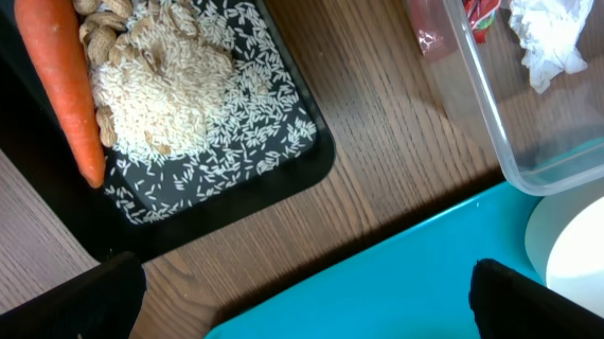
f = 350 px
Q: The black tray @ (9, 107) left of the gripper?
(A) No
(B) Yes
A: (B) Yes
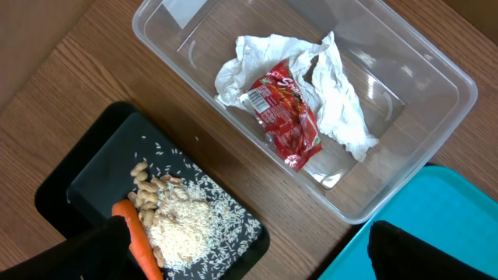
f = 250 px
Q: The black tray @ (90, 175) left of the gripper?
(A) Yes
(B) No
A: (A) Yes
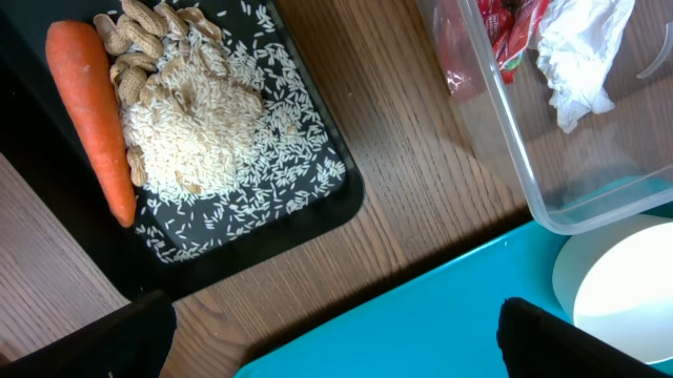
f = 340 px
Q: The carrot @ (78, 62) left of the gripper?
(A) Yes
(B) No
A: (A) Yes
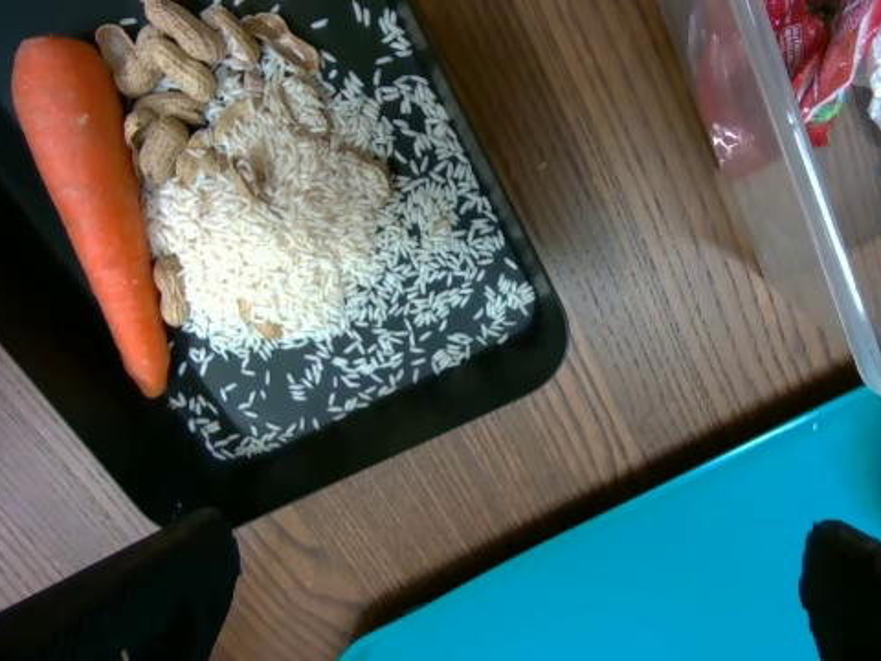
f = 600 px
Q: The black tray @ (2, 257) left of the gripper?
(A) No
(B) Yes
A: (B) Yes
